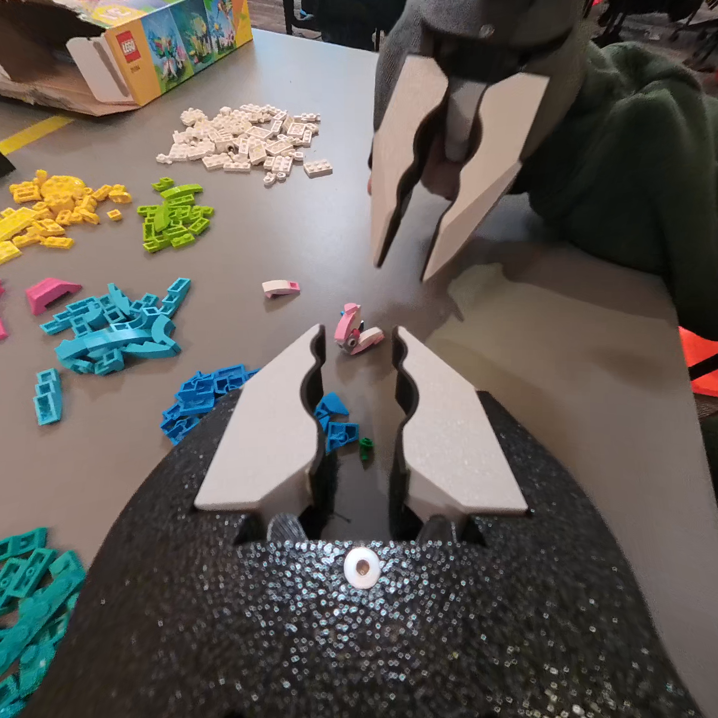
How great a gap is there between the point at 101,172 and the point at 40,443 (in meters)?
0.251

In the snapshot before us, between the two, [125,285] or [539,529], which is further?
[125,285]

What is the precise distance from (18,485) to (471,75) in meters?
0.301

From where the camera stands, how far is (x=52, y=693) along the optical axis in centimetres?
4.1

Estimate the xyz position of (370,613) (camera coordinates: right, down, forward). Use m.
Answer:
(0.002, 0.038, 0.045)

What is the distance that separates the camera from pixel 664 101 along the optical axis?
6.85 inches

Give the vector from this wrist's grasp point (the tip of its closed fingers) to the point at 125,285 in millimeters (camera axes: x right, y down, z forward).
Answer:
(-161, -36, 55)

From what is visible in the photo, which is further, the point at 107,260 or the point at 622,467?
the point at 107,260

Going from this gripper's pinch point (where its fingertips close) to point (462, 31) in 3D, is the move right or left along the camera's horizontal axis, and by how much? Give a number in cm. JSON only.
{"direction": "right", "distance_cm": 4.7}

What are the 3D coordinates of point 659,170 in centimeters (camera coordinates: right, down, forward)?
(18.6, -11.7, 18.6)

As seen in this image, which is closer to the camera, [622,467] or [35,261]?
[622,467]

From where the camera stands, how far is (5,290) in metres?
0.200

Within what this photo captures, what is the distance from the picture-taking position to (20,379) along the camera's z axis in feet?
0.556

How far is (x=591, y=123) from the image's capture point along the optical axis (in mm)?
192

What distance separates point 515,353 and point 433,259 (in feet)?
0.313

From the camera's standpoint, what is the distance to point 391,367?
186 millimetres

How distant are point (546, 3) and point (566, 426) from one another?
20.3 centimetres

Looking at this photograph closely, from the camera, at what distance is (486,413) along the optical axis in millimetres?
86

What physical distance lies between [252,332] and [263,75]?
1.336 ft

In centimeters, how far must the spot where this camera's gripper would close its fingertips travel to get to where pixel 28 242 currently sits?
26.1

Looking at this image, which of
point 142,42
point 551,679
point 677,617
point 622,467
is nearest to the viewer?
point 551,679

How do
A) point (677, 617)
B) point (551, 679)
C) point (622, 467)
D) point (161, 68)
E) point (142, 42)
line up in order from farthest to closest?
point (161, 68)
point (142, 42)
point (622, 467)
point (677, 617)
point (551, 679)

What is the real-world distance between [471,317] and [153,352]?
0.660 ft

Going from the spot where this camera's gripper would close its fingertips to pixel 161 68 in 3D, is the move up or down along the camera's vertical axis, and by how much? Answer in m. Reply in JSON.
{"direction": "up", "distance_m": 0.311}

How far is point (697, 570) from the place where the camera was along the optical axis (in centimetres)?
13.9

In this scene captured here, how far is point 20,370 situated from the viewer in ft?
0.564

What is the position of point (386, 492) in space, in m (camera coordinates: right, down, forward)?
(0.013, 0.066, 0.150)
